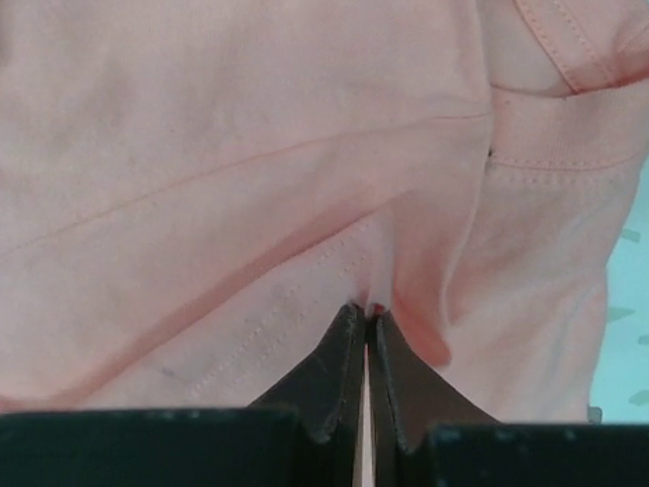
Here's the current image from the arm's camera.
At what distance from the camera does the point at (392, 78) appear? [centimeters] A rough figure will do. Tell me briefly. The estimated depth of the point at (392, 78) from the camera is 15 cm.
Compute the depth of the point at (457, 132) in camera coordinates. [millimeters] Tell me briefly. From where the picture was taken, the point at (457, 132) is about 152 mm away.
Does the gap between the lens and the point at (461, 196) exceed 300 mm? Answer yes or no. No
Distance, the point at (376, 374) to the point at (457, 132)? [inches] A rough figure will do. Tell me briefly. The estimated distance from the point at (457, 132) to the point at (376, 374) is 3 in.
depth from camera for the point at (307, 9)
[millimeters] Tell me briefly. The point at (307, 9) appears at a camera distance of 148 mm.
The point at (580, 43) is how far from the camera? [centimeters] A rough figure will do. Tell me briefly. Along the camera's viewing axis, the point at (580, 43) is 15 cm out.
